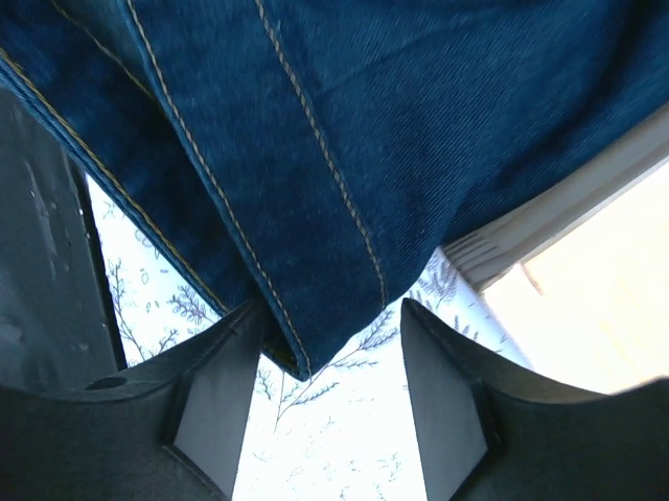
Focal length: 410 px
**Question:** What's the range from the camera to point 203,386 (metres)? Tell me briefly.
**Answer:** The camera is separated from point 203,386 by 0.082 m.

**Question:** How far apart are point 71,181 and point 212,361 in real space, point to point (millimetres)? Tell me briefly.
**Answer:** Measured in 3D, the distance from point 71,181 to point 212,361 is 128 mm.

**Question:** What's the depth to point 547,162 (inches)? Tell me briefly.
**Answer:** In this image, the depth of point 547,162 is roughly 5.9 in.

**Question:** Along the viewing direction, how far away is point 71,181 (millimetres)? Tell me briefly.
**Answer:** The camera sees point 71,181 at a depth of 170 mm.

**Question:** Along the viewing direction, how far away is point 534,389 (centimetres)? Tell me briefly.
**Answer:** The camera is separated from point 534,389 by 6.8 cm.

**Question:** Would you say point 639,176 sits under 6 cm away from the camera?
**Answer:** No.

